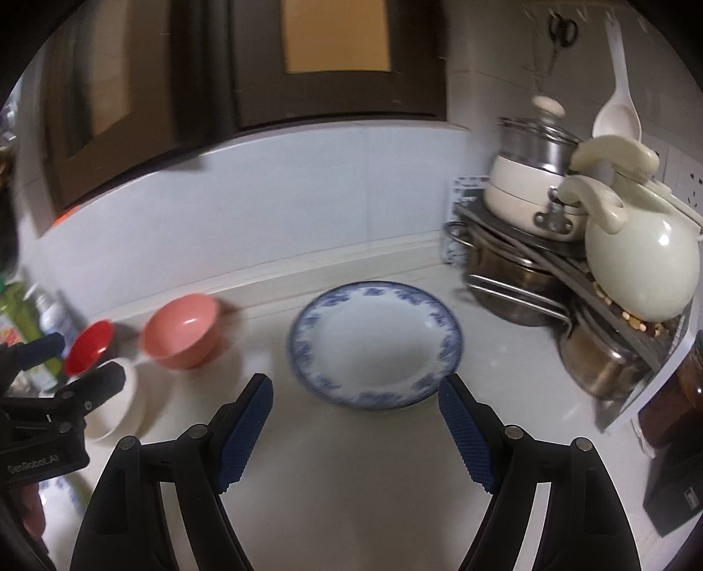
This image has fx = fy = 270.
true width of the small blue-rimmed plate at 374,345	20.4 centimeters.
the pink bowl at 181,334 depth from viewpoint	32.7 centimeters.
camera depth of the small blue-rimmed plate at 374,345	31.9 centimeters.
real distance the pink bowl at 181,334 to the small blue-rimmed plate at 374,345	26.9 centimeters.
